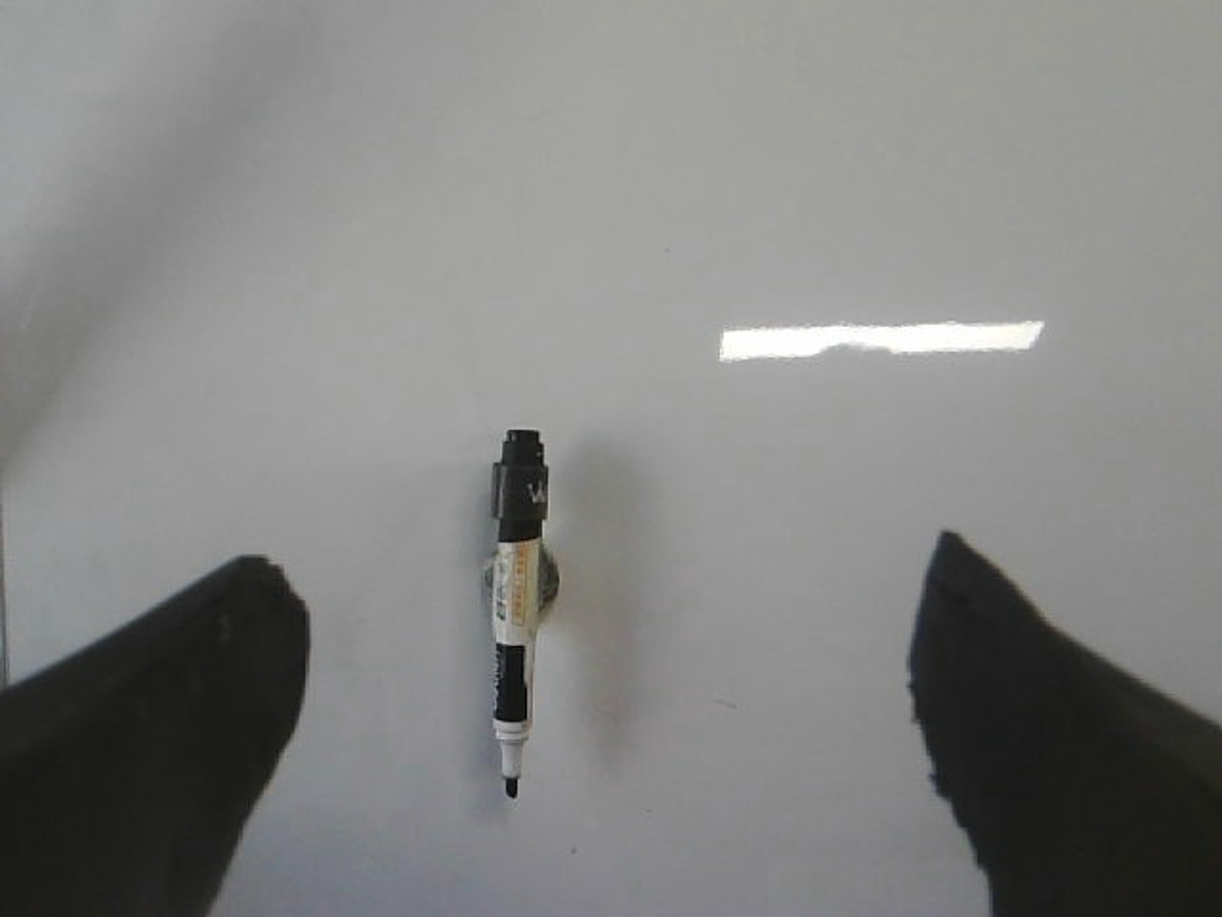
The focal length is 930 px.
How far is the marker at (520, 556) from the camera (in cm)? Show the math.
Real size ≈ 13.2 cm
Endpoints: (520, 430), (520, 776)
Size in the image = 776 - 430 = 346 px
Depth = focal length * real size / size in the image = 930 * 13.2 / 346 = 35.5 cm
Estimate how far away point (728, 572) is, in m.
0.377
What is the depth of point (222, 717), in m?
0.093
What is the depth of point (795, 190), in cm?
37.8
